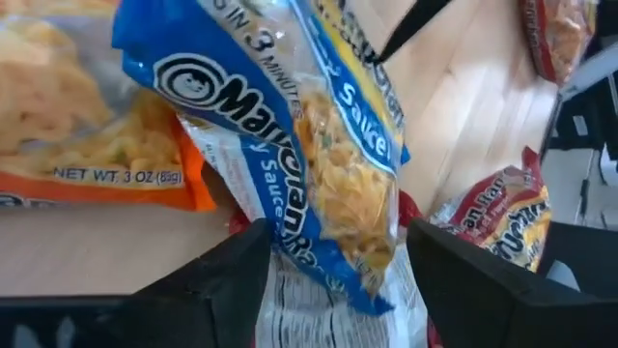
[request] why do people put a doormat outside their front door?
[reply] so people can wipe the dirt off their shoes before coming in.
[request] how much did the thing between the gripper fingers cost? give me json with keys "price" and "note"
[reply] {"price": null, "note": "can't tell the price from the photo"}
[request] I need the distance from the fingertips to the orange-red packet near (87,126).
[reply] ~8.1 centimeters.
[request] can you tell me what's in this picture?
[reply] a dark gripper is at a blue ramen packet, with an orange packet on the left and red ones nearby on a light wooden-looking surface.
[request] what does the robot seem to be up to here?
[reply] it looks like it's picking up or placing a blue packet of ramen with its gripper.
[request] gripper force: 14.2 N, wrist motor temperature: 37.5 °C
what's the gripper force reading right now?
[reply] 14.2 N
